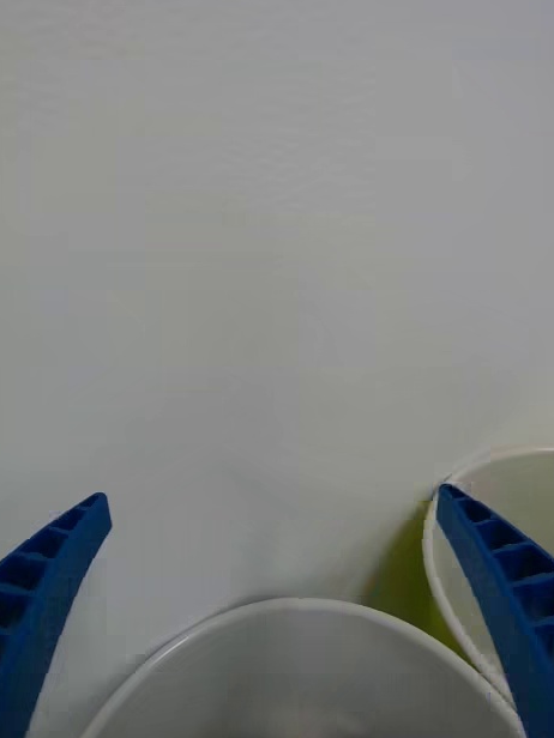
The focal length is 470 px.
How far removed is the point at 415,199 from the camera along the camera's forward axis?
0.759 ft

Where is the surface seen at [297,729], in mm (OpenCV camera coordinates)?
(13, 226, 292)

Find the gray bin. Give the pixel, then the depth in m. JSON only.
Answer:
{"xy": [290, 671], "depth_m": 0.269}

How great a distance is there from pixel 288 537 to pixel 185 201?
0.183 metres

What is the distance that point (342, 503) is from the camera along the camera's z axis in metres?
0.276

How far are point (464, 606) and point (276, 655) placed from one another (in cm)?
13.9

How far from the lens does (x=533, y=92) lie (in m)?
0.254

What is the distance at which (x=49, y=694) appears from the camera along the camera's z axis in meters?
0.213

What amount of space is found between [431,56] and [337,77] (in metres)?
0.056

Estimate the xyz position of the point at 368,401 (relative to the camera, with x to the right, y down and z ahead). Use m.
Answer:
(0.050, 0.018, 0.257)

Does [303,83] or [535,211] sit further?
[535,211]

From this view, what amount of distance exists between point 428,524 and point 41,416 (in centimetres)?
22.9

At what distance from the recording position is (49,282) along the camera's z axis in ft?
0.531

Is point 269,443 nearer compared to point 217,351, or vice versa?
point 217,351

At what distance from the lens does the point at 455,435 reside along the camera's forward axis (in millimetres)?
310

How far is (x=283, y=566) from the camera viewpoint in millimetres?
268

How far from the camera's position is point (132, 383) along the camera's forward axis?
184 mm

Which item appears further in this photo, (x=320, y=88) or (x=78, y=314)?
(x=320, y=88)
